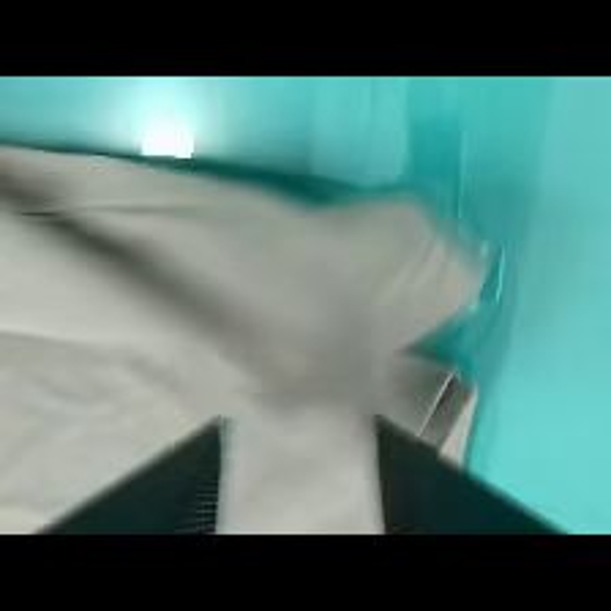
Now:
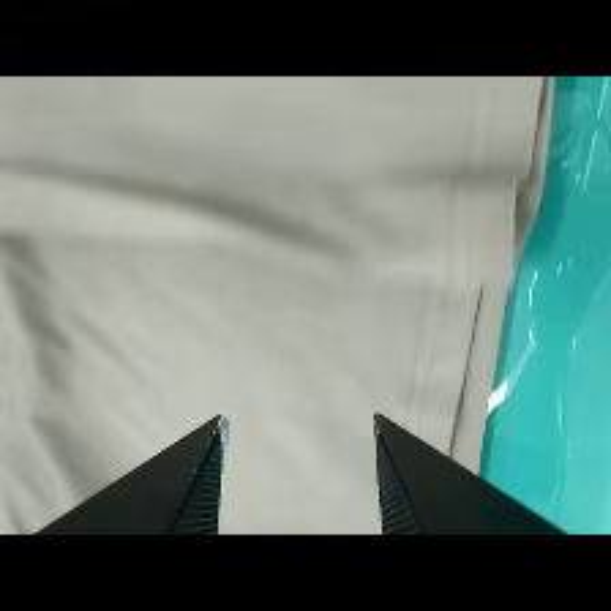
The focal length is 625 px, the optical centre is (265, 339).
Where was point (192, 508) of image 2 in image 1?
on the gripper
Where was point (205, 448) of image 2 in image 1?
on the gripper
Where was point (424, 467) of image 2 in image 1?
on the gripper
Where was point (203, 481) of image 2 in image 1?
on the gripper
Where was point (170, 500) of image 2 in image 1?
on the gripper
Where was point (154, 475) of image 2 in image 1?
on the gripper
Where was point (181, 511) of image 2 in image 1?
on the gripper
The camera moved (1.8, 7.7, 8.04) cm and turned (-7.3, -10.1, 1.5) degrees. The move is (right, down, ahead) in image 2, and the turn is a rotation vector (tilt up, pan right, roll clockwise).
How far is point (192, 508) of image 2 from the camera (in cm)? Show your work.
In image 1: it moves with the camera, so can't triangulate
Depth by eye ≈ 13.0 cm
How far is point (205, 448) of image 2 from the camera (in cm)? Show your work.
In image 1: it moves with the camera, so can't triangulate
Depth by eye ≈ 14.1 cm
